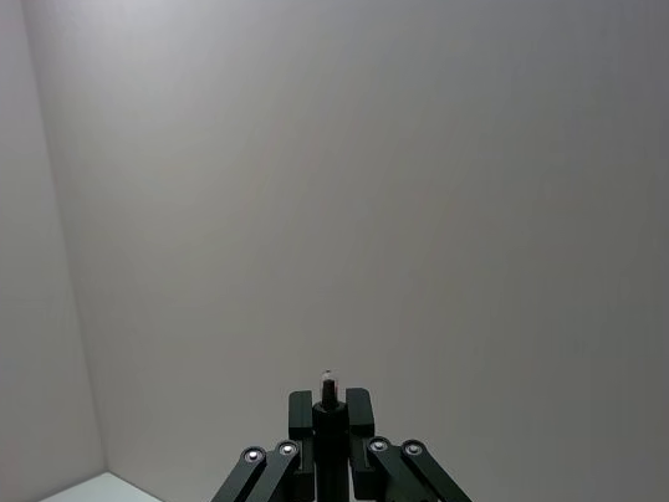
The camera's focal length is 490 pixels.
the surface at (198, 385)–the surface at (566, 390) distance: 45.7 cm
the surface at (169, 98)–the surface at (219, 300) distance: 25.0 cm
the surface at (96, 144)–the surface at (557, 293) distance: 66.4 cm
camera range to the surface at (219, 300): 57.9 cm
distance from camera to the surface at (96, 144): 71.9 cm
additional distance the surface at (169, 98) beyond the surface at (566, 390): 25.4 cm
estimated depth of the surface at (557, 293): 32.7 cm
